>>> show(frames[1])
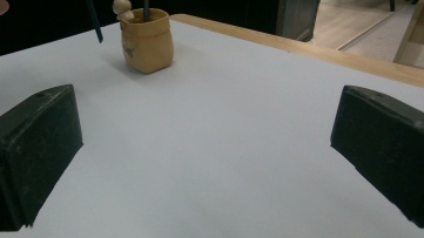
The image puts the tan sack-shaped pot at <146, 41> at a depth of 352 millimeters.
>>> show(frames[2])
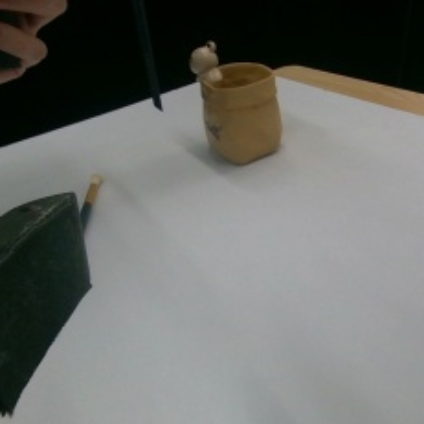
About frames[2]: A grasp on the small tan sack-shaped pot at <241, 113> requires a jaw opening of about 71 millimeters.
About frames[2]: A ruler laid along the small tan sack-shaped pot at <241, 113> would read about 105 millimeters.
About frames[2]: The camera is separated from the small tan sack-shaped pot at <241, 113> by 360 millimeters.
